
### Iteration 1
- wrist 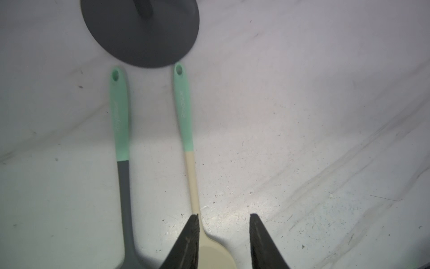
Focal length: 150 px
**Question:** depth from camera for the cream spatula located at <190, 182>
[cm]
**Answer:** 20.4

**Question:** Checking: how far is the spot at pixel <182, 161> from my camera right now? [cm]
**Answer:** 20.1


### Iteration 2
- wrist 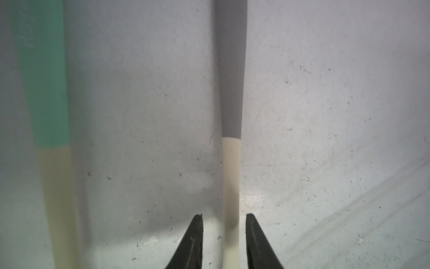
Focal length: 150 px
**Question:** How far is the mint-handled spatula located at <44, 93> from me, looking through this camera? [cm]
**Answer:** 7.1


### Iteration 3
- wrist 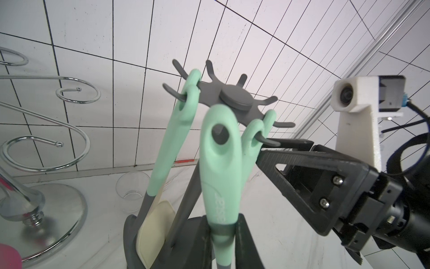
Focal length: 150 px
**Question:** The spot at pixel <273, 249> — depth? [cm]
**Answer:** 46.9

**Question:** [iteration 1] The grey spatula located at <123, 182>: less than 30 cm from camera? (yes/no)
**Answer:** Yes

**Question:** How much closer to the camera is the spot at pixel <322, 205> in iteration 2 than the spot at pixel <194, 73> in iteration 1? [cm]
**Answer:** 7.1

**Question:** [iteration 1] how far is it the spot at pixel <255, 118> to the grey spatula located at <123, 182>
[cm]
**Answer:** 19.2

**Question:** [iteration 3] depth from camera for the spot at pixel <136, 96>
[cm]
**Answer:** 37.2

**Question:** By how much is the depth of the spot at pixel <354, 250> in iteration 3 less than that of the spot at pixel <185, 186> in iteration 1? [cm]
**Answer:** 7.8

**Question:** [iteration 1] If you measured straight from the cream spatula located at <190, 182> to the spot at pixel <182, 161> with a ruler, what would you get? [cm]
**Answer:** 2.9

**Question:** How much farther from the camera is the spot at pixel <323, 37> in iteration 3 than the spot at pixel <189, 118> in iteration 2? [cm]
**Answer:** 37.7

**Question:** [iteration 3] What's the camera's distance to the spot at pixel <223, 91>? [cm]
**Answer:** 10.8

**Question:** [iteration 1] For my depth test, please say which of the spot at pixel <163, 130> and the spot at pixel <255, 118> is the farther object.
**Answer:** spot at pixel <255, 118>

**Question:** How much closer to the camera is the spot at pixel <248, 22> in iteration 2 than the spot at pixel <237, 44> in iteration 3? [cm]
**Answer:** 28.4

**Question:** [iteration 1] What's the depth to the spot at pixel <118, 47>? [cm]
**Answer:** 17.9

